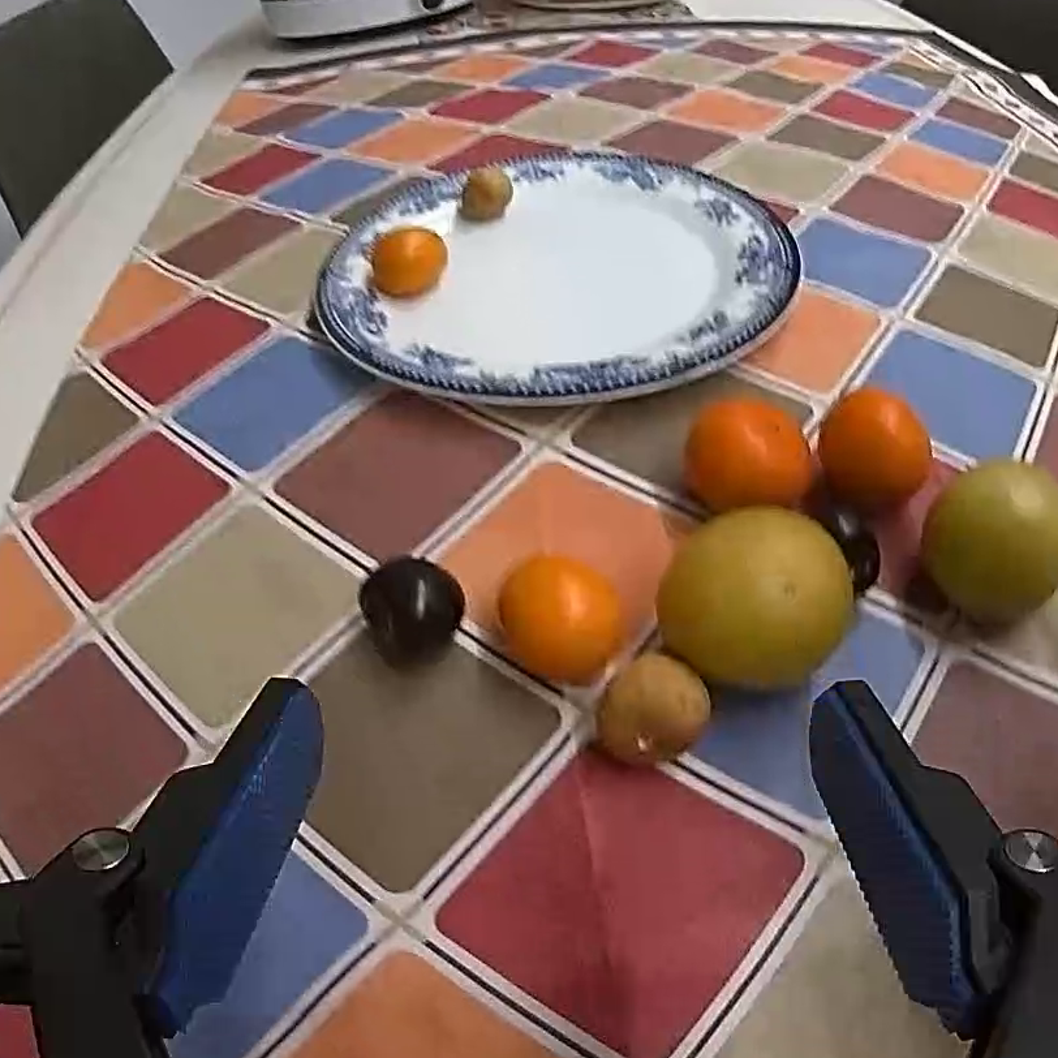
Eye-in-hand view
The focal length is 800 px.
(1) Please work out how wide the small brown round fruit seen at (657, 705) is. [mm] Use a full sentence.
Solution: The width across the small brown round fruit seen at (657, 705) works out to 25 millimeters.
(2) Out of the small brown round fruit seen at (657, 705) and the blue-rimmed white plate, which one is the farther away? Use a full sentence.
Solution: Seen from the camera, of the small brown round fruit seen at (657, 705) and the blue-rimmed white plate the further one is the blue-rimmed white plate.
(3) Range to the small orange fruit seen at (874, 441)? [mm] Use a full sentence.
Solution: Looking through the camera, the small orange fruit seen at (874, 441) is about 233 millimeters away.
